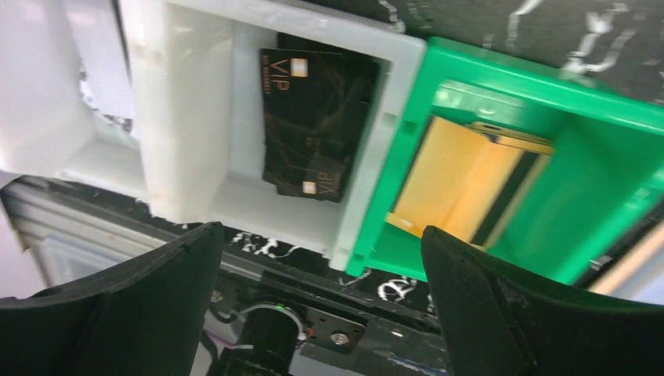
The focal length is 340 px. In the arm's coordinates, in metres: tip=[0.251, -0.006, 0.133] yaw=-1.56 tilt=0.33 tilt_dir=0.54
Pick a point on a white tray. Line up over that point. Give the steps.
White tray: pixel (183, 117)
Spot straight below the gripper: (347, 134)
Offset right in the picture ~ -0.086 m
Offset up in the picture ~ 0.028 m
Picture right, in the arm's axes = (cos(yaw), sin(yaw)) = (cos(-1.56), sin(-1.56)) = (0.011, -1.000)
Picture up, in the arm's axes = (-sin(yaw), cos(yaw)) = (1.000, 0.011)
Move = offset right * picture right + offset up * picture up = -0.086 * (0.011, -1.000) + 0.028 * (1.000, 0.011) = (0.027, 0.086) m
New position = tip + move = (0.251, -0.006) + (0.027, 0.086) = (0.278, 0.080) m
Distance to move = sqrt(0.027**2 + 0.086**2) = 0.090 m
Already lined up (within 0.02 m)? 0.090 >= 0.02, so no
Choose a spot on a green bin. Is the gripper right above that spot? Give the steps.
Green bin: pixel (595, 196)
Spot straight below the gripper: (347, 134)
Offset right in the picture ~ 0.133 m
Offset up in the picture ~ 0.001 m
Picture right, in the arm's axes = (cos(yaw), sin(yaw)) = (cos(-1.56), sin(-1.56)) = (0.011, -1.000)
Picture up, in the arm's axes = (-sin(yaw), cos(yaw)) = (1.000, 0.011)
Move = offset right * picture right + offset up * picture up = 0.133 * (0.011, -1.000) + 0.001 * (1.000, 0.011) = (0.002, -0.133) m
New position = tip + move = (0.251, -0.006) + (0.002, -0.133) = (0.253, -0.139) m
Distance to move = sqrt(0.002**2 + (-0.133)**2) = 0.133 m
Lined up (within 0.02 m)? 0.133 >= 0.02, so no
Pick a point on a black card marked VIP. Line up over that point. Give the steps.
Black card marked VIP: pixel (316, 124)
Spot straight below the gripper: (347, 134)
Offset right in the picture ~ -0.022 m
Offset up in the picture ~ 0.005 m
Picture right, in the arm's axes = (cos(yaw), sin(yaw)) = (cos(-1.56), sin(-1.56)) = (0.011, -1.000)
Picture up, in the arm's axes = (-sin(yaw), cos(yaw)) = (1.000, 0.011)
Move = offset right * picture right + offset up * picture up = -0.022 * (0.011, -1.000) + 0.005 * (1.000, 0.011) = (0.005, 0.022) m
New position = tip + move = (0.251, -0.006) + (0.005, 0.022) = (0.256, 0.016) m
Distance to move = sqrt(0.005**2 + 0.022**2) = 0.023 m
Already lined up (within 0.02 m)? 0.023 >= 0.02, so no
